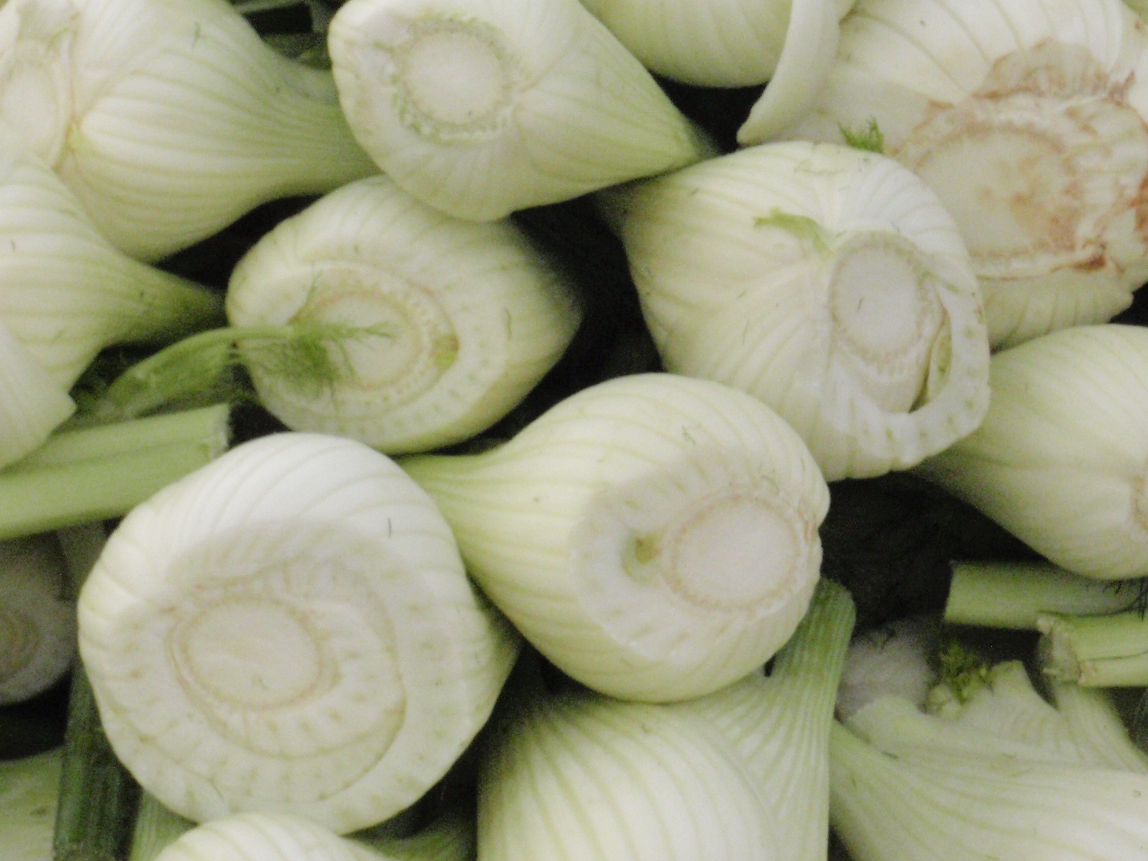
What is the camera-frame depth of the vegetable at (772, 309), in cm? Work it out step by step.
Opposite edges: (757, 146), (872, 476)
Physical size parallel to the image plane ~ 9.4 cm
Apparent size = sqrt((872 - 757)**2 + (476 - 146)**2) = 349 px
Focal length ~ 4050 px
Depth = focal length * physical size / apparent size = 4050 * 9.4 / 349 = 109.1 cm
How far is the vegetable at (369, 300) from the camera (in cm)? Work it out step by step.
Opposite edges: (100, 412), (581, 306)
Physical size parallel to the image plane ~ 13.6 cm
Apparent size = sqrt((581 - 100)**2 + (412 - 306)**2) = 493 px
Depth = focal length * physical size / apparent size = 4050 * 13.6 / 493 = 111.7 cm
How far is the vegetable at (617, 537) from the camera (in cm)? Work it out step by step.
Opposite edges: (404, 469), (819, 469)
Physical size parallel to the image plane ~ 10.9 cm
Apparent size = 819 - 404 = 415 px
Depth = focal length * physical size / apparent size = 4050 * 10.9 / 415 = 106.4 cm
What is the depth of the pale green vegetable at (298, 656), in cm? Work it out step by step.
Opposite edges: (78, 632), (515, 635)
Physical size parallel to the image plane ~ 11.8 cm
Apparent size = sqrt((515 - 78)**2 + (635 - 632)**2) = 437 px
Depth = focal length * physical size / apparent size = 4050 * 11.8 / 437 = 109.4 cm
